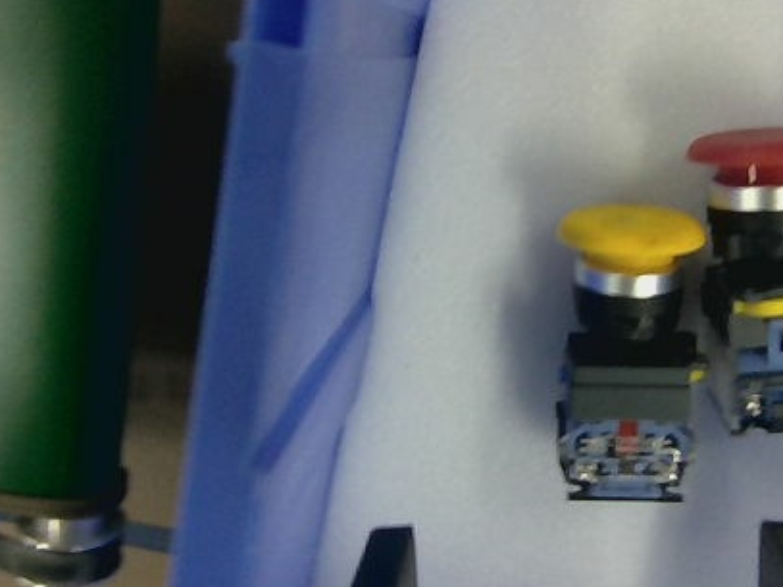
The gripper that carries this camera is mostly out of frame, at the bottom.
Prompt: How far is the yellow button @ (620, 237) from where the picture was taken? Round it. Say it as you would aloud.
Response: nine inches

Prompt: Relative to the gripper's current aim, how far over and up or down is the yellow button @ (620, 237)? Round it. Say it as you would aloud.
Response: one inch to the right, two inches up

